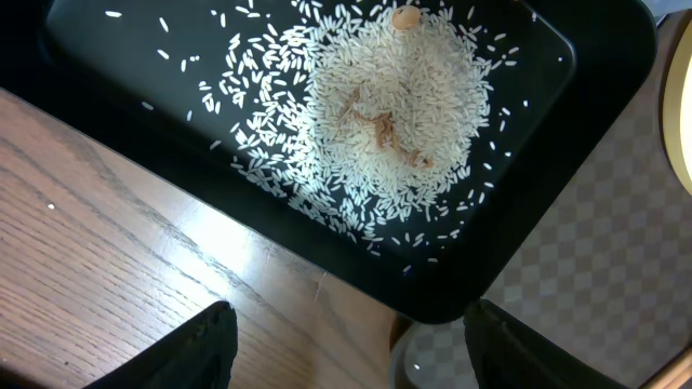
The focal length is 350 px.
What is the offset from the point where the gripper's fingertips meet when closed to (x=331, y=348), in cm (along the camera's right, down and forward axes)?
(-1.1, 6.9, 13.9)

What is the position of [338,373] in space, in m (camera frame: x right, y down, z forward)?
(-0.007, 0.122, 0.239)

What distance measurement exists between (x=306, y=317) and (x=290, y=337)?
0.060 ft

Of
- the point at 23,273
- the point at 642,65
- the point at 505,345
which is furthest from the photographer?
the point at 23,273

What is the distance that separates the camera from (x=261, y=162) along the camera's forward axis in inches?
7.76

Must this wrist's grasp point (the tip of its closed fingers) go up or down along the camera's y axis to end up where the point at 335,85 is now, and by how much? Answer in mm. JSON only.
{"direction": "up", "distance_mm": 93}

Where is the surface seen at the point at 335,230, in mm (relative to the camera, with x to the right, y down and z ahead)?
(-8, 21, 211)

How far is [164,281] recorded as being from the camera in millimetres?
211

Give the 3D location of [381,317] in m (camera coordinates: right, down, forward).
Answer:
(0.021, 0.081, 0.232)

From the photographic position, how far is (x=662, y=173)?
0.735 feet

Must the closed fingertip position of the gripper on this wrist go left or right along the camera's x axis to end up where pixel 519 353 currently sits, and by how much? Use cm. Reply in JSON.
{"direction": "right", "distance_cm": 3.1}

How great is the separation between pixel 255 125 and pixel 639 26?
19.6 cm

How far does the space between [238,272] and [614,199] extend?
0.800ft

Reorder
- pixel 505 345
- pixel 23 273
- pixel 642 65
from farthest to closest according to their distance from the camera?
1. pixel 23 273
2. pixel 642 65
3. pixel 505 345

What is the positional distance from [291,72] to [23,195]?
0.532 feet

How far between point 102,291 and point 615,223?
327 millimetres

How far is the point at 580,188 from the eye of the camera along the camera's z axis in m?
0.221

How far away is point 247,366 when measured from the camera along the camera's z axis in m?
0.230

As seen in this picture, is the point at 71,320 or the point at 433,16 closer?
the point at 433,16

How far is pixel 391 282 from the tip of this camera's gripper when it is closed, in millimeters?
118

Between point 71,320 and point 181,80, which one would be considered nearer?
point 181,80

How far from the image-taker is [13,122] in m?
0.182

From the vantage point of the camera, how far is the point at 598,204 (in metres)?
0.225

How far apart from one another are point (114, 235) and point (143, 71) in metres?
0.094

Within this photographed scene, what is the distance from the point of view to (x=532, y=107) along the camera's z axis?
8.10 inches

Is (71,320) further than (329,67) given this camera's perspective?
Yes

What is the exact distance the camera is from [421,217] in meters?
0.215
